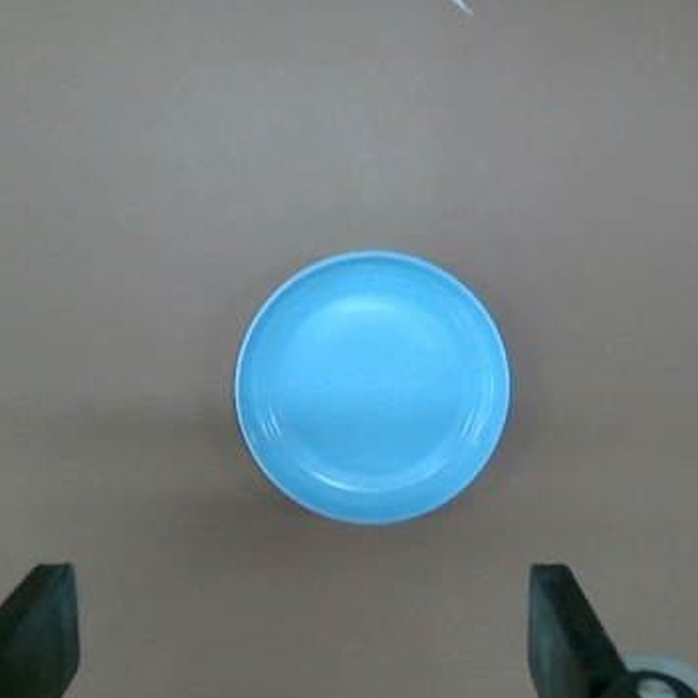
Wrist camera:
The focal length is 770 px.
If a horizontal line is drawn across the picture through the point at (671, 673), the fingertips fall above it.
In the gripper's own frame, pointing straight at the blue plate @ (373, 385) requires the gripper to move down.
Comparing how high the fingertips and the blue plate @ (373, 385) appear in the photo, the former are lower.
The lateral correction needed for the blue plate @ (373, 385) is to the right.
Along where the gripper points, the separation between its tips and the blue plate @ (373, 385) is 408 millimetres.
